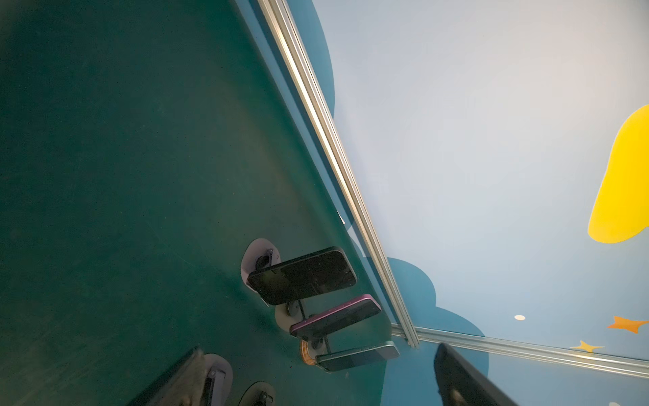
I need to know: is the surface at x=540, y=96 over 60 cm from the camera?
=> No.
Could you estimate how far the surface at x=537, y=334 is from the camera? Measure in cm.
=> Approx. 67.3 cm.
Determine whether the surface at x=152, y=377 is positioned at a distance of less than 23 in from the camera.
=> Yes.
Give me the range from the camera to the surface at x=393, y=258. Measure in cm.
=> Approx. 68.8 cm.
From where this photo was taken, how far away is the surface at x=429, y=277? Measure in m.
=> Approx. 0.682 m.
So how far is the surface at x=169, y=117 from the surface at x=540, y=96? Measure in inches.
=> Approx. 20.2 in.
